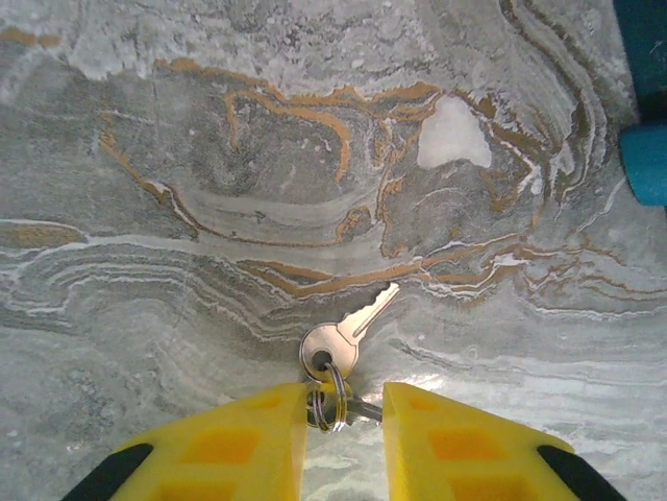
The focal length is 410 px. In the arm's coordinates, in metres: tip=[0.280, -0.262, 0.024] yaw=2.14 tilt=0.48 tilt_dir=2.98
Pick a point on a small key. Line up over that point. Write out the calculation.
Small key: at (327, 341)
Where the gripper would land: (333, 391)
Error right in the image ≈ -0.001 m
Error up in the image ≈ 0.013 m
Image right, in the arm's axes = (cos(yaw), sin(yaw)) = (cos(2.14), sin(2.14)) = (-0.539, 0.842)
Image up, in the arm's axes = (-sin(yaw), cos(yaw)) = (-0.842, -0.539)
Move = error right · image right + error up · image up = -0.001 · (-0.539, 0.842) + 0.013 · (-0.842, -0.539) = (-0.010, -0.008) m
New position = tip + move = (0.280, -0.262) + (-0.010, -0.008) = (0.270, -0.270) m
Length of the move = √((-0.010)² + (-0.008)²) = 0.013 m
Already lined up (within 0.02 m)? 0.013 < 0.02, so yes
